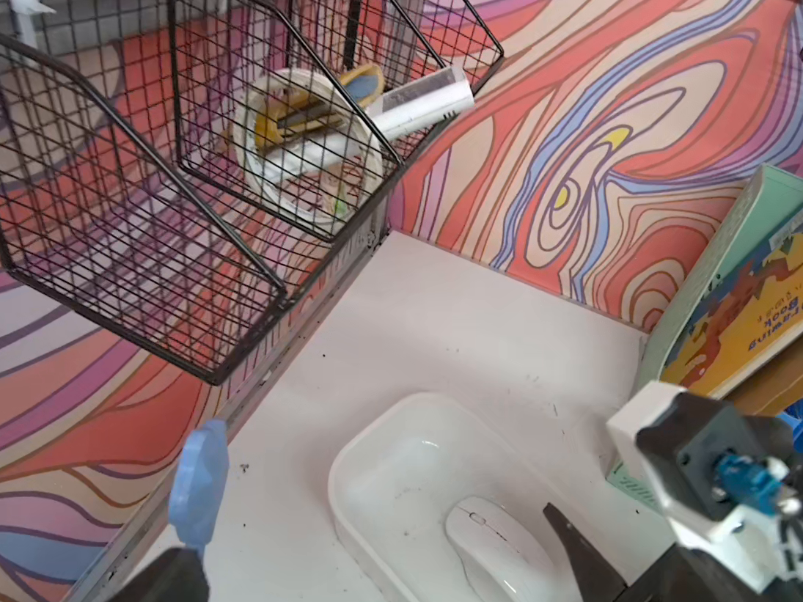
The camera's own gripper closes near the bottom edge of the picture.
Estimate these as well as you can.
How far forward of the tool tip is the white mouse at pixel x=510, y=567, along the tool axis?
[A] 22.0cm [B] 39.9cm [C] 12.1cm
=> A
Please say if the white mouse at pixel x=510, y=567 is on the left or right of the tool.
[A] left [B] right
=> B
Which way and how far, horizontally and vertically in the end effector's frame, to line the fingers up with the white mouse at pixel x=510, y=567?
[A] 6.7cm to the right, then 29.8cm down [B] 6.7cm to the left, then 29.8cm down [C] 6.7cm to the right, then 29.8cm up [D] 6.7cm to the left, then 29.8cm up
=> A
